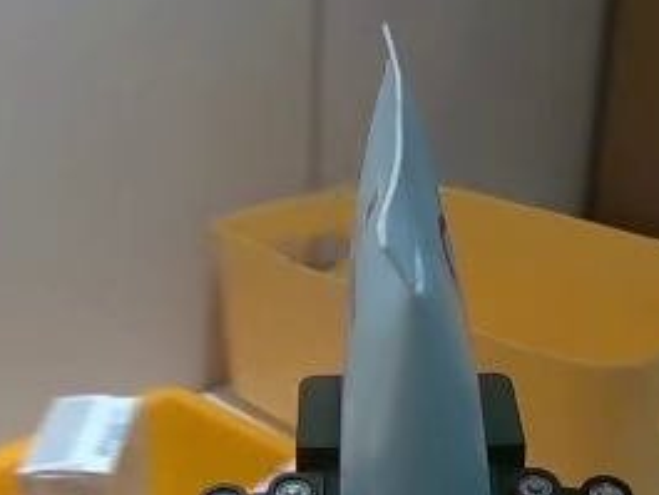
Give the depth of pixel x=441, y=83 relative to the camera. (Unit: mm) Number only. 799
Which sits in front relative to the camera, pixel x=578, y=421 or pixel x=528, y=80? pixel x=578, y=421
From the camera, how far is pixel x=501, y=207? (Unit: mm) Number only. 689
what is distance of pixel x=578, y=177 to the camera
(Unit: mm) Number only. 1054
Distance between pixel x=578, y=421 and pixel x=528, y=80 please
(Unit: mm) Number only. 522
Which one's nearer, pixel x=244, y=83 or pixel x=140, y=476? pixel x=140, y=476
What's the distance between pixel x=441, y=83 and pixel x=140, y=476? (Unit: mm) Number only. 474
